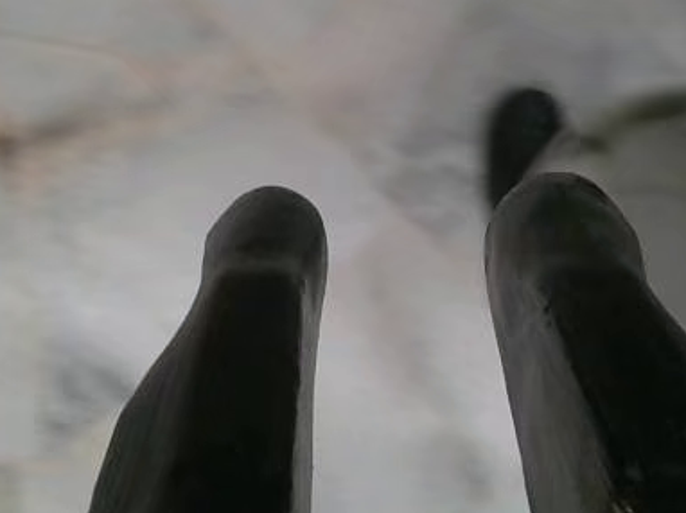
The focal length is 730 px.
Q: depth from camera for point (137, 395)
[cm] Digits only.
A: 7
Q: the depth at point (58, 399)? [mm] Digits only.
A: 666
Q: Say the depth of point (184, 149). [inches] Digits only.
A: 23
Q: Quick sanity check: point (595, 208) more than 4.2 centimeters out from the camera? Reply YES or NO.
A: YES
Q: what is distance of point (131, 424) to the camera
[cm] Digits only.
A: 7
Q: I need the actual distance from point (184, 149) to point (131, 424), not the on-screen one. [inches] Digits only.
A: 22
